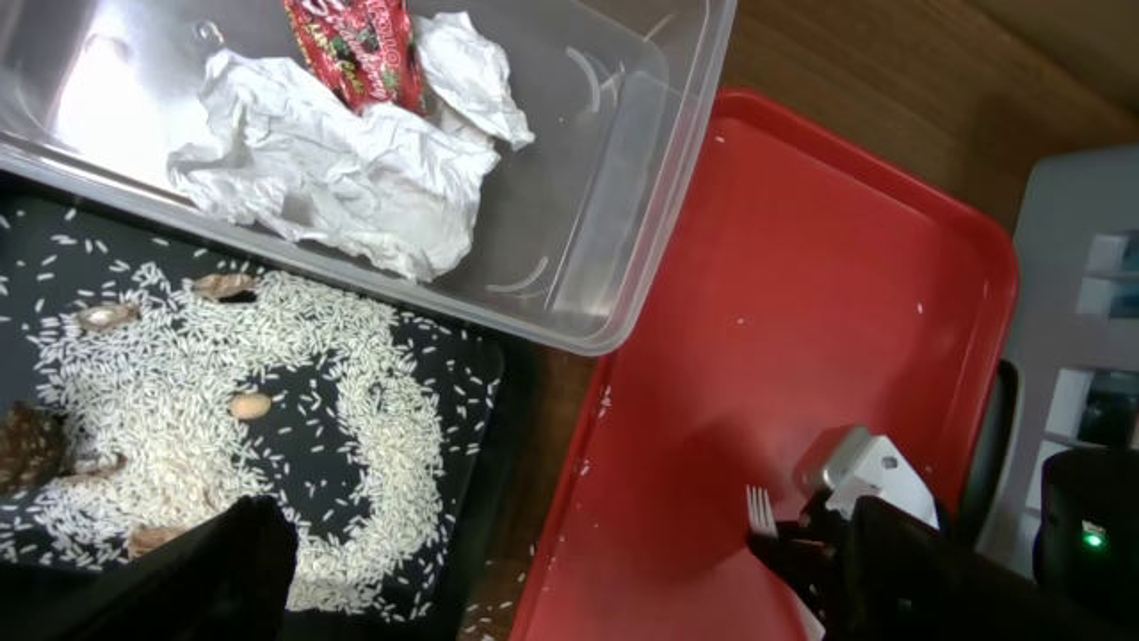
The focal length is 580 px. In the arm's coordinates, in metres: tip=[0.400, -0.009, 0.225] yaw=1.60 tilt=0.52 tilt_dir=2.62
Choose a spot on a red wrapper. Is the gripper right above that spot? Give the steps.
Red wrapper: at (353, 32)
Spot straight below the gripper: (447, 376)
Gap right in the image ~ -0.047 m
Gap up in the image ~ 0.166 m
Image right, in the arm's axes = (cos(yaw), sin(yaw)) = (cos(1.60), sin(1.60)) = (-0.029, 1.000)
Image up, in the arm's axes = (-sin(yaw), cos(yaw)) = (-1.000, -0.029)
Move = gap right * image right + gap up * image up = -0.047 * (-0.029, 1.000) + 0.166 * (-1.000, -0.029) = (-0.165, -0.052) m
New position = tip + move = (0.400, -0.009) + (-0.165, -0.052) = (0.235, -0.061) m
Distance to move = sqrt((-0.165)**2 + (-0.052)**2) = 0.173 m
Lined up (within 0.02 m)? 0.173 >= 0.02, so no
